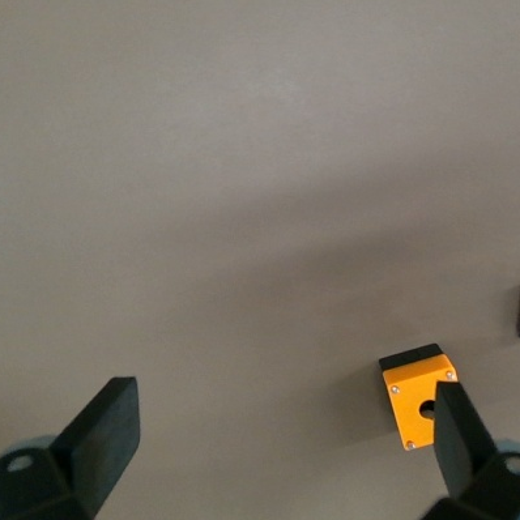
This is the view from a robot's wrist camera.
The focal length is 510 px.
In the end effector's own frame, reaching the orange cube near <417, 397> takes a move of 11.0 centimeters right, 17.6 centimeters down and 34.1 centimeters forward.
